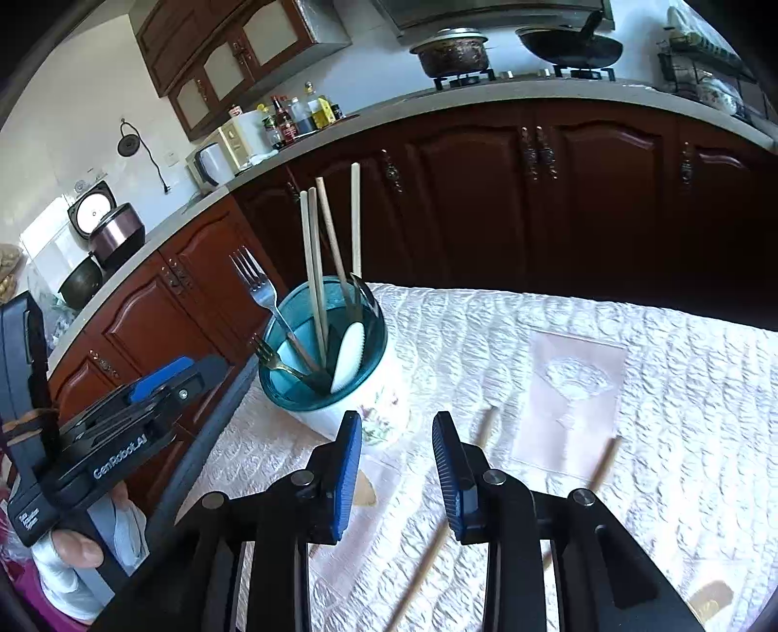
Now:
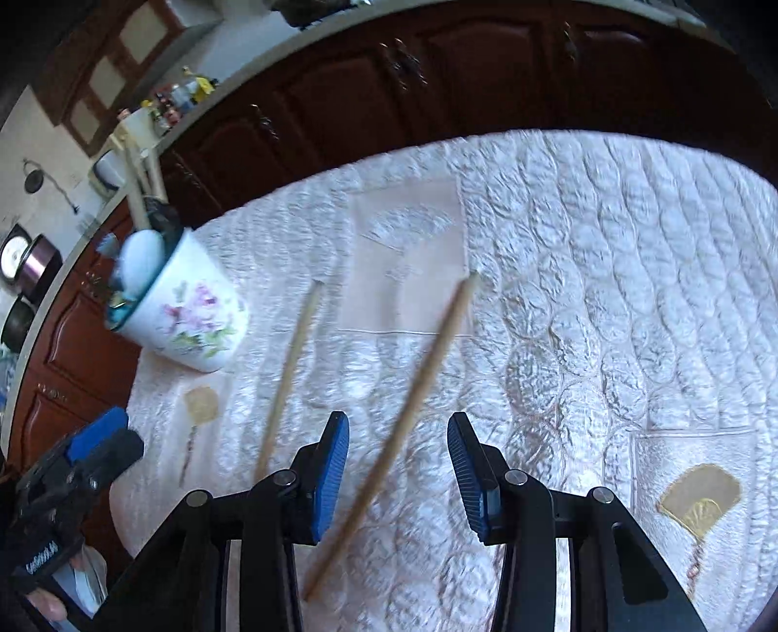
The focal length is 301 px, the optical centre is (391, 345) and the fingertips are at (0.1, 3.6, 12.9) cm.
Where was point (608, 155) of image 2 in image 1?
[723, 348]
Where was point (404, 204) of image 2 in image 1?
[579, 358]
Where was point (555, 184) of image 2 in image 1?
[685, 370]
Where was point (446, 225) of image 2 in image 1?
[607, 389]
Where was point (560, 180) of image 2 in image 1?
[689, 367]
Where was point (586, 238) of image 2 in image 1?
[693, 419]
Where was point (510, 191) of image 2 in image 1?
[657, 371]
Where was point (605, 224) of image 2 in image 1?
[707, 408]
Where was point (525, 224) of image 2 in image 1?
[659, 401]
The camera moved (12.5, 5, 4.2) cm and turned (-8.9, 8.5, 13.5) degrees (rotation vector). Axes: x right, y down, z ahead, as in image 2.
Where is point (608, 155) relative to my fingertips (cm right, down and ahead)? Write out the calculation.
Same point in image 1: (723, 348)
Lens distortion: too large to triangulate
Estimated depth ~ 15.2 cm
Right of the camera ~ 16.8 cm
Down from the camera ~ -14.8 cm
From the fingertips = (right, down, depth) - fingertips = (16.8, -14.8, 15.2) - (0.1, 3.6, 12.9) = (16.7, -18.4, 2.3) cm
Would closing now pinch that exact spot? no
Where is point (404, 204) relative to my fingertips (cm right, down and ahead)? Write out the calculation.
Same point in image 1: (579, 358)
Lens distortion: too large to triangulate
Estimated depth ~ 22.4 cm
Right of the camera ~ 1.0 cm
Down from the camera ~ -11.4 cm
From the fingertips = (right, down, depth) - fingertips = (1.0, -11.4, 22.4) - (0.1, 3.6, 12.9) = (0.9, -15.0, 9.5) cm
Would closing now pinch that exact spot? no
